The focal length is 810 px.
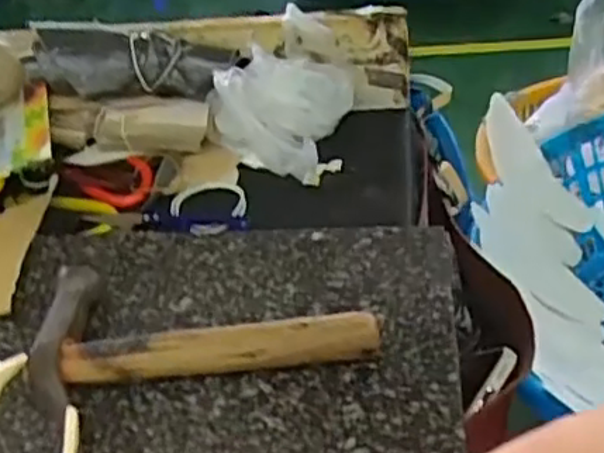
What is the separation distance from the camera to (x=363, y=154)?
2.030ft

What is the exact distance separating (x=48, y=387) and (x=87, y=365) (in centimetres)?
2.3

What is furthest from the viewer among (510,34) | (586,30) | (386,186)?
(510,34)

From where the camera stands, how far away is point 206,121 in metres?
0.625

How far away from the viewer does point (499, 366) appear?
0.513 m

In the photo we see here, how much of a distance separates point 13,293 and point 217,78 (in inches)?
8.62

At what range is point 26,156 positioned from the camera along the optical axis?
573 millimetres

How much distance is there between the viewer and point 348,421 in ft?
1.394

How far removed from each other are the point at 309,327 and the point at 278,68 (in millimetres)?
250

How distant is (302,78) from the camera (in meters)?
0.617

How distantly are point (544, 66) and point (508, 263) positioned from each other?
1426mm

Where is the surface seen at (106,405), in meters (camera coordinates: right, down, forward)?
(-0.108, 0.099, 0.449)

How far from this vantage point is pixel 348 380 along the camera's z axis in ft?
1.458

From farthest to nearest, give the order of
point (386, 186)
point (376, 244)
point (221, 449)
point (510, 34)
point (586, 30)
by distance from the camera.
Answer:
point (510, 34)
point (586, 30)
point (386, 186)
point (376, 244)
point (221, 449)

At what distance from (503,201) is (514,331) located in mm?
246

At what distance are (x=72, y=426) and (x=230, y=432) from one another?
0.289ft

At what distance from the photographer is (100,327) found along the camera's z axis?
1.614 feet

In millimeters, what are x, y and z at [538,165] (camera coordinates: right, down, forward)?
(240, -62, 825)

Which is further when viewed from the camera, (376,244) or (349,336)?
(376,244)

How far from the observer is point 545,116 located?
1289mm

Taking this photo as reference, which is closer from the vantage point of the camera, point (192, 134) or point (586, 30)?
point (192, 134)

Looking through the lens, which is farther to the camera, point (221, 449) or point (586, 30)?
point (586, 30)

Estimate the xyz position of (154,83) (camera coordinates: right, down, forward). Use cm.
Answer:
(-11.7, -11.3, 64.0)
